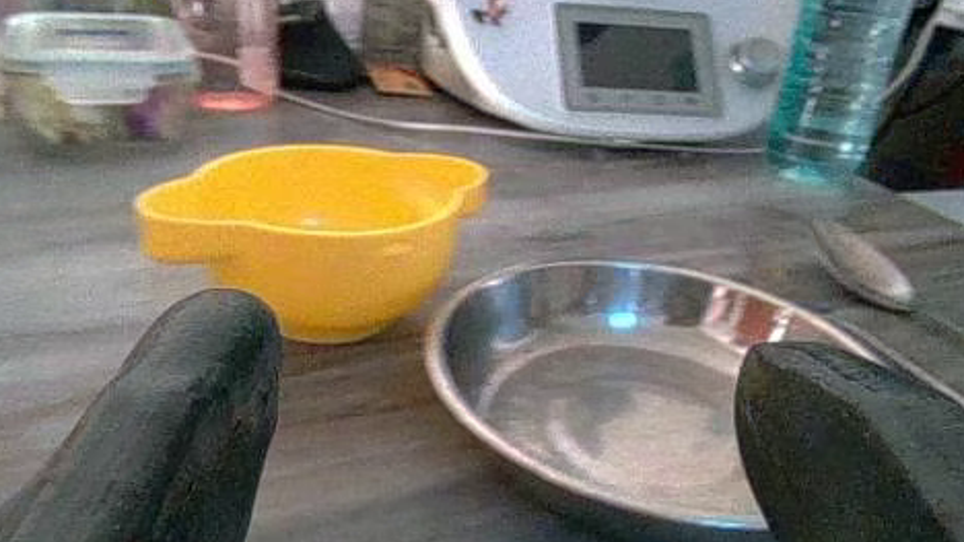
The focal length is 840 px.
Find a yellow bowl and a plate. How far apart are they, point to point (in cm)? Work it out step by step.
Yellow bowl: pixel (373, 260), depth ≈ 29.4 cm
Plate: pixel (594, 371), depth ≈ 31.5 cm
Difference across the image ≈ 9.1 cm
Depth difference = 31.5 − 29.4 = 2.1 cm
Distance = √(difference across the image² + depth difference²) = √(9.1² + 2.1²) = 9.3 cm
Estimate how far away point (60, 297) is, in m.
0.35
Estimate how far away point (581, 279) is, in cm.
34.1
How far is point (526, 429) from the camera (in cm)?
27.9
